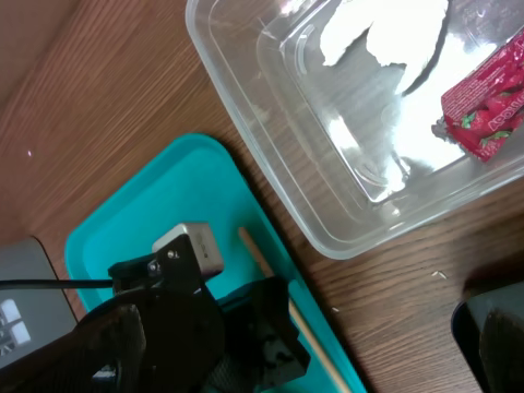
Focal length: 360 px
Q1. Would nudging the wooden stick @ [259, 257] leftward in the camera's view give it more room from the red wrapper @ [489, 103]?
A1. yes

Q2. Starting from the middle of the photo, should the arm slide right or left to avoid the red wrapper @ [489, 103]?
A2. left

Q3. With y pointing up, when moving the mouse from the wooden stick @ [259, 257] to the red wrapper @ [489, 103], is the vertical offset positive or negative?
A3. positive

